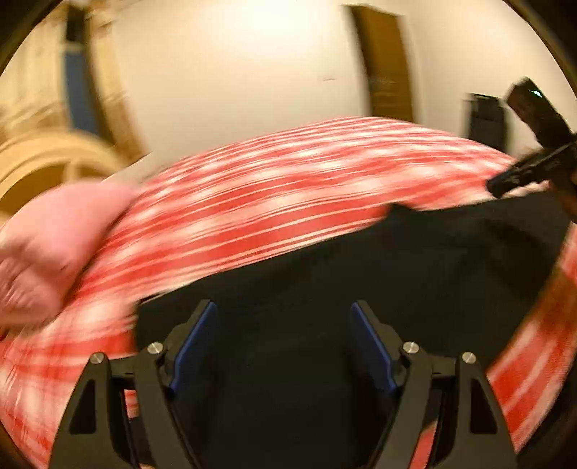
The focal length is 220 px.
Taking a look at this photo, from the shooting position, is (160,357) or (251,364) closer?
(160,357)

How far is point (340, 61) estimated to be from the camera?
1.74 metres

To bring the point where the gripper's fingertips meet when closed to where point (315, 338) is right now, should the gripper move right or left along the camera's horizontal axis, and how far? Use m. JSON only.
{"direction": "right", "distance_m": 0.024}

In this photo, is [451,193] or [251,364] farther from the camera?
[451,193]

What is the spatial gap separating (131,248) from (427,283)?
1.603 feet

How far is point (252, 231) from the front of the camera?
330 millimetres

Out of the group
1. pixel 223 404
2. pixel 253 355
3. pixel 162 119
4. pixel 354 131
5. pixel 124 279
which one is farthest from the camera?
pixel 162 119

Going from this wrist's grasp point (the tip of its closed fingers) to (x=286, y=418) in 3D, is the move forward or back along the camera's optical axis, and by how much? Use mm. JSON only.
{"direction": "back", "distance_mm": 21}

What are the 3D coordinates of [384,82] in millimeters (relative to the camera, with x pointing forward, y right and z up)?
(1738, 1130, 1802)

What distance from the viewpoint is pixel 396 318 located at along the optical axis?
0.15 metres

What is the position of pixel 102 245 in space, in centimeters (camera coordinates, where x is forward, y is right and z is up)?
(42.6, -45.6, 0.1)

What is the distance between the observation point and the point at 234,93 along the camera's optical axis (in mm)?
1734

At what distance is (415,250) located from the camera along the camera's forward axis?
0.21 m

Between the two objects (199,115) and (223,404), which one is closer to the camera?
(223,404)

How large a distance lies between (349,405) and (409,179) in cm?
43.2

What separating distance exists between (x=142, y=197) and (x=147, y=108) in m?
1.66

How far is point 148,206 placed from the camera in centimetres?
55.8

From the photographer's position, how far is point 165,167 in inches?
43.42

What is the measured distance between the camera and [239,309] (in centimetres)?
17.3

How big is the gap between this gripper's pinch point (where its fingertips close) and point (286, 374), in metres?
0.05

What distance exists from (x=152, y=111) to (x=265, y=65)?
1.20 metres

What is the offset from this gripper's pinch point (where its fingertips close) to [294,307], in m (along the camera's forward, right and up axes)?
(0.045, 0.011, -0.016)

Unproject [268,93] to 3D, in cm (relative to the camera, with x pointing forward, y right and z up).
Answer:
(181.8, -13.5, 151.1)

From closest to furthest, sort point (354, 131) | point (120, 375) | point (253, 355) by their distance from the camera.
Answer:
point (120, 375), point (253, 355), point (354, 131)

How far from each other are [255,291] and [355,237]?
0.13m

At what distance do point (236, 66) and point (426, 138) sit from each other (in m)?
1.89

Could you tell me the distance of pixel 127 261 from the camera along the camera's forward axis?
0.33 metres
